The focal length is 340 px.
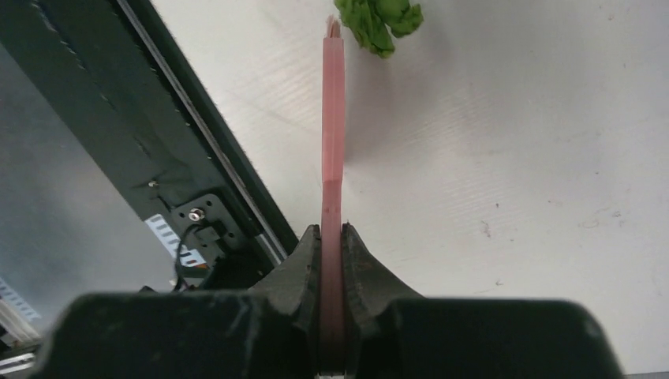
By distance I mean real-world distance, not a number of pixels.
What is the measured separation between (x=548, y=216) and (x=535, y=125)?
77 mm

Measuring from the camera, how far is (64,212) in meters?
0.404

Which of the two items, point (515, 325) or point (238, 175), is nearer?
point (515, 325)

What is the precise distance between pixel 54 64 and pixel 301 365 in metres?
0.383

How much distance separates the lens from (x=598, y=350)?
1.19 inches

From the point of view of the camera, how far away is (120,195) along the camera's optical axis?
370 millimetres

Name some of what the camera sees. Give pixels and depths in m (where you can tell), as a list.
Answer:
- brush (332,118)
- green scrap (379,20): 0.223 m

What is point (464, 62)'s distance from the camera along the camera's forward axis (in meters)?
0.232

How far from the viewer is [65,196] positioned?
1.282 feet

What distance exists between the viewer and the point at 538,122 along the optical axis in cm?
23.8

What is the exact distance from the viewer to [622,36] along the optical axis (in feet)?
0.674

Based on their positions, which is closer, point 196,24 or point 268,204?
point 196,24

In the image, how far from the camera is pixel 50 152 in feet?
1.200

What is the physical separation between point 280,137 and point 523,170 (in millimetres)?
194

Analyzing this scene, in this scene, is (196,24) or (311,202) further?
(311,202)

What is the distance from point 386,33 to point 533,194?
16.6 centimetres

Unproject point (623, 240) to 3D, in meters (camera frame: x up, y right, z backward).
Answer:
(-0.042, 0.228, -0.261)

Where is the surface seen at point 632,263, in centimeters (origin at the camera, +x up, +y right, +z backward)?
(-6.1, 24.1, -26.7)
